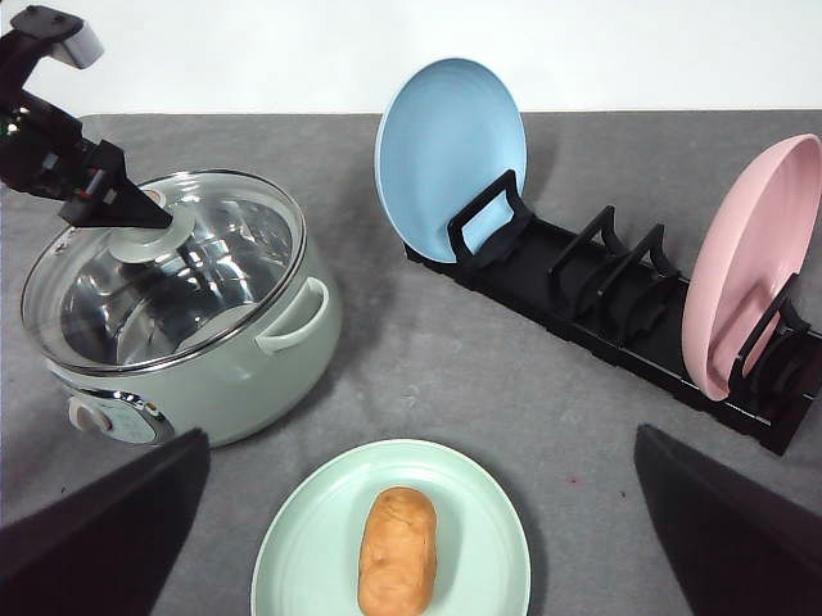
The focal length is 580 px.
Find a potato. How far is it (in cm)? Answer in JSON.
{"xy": [398, 552], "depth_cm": 39.2}
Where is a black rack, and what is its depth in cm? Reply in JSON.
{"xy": [600, 313], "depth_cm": 50.5}
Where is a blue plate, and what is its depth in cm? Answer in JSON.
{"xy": [452, 134], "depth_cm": 60.3}
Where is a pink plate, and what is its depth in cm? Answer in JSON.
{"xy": [758, 238], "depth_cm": 46.4}
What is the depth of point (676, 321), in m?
0.538
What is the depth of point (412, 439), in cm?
48.0
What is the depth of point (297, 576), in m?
0.436
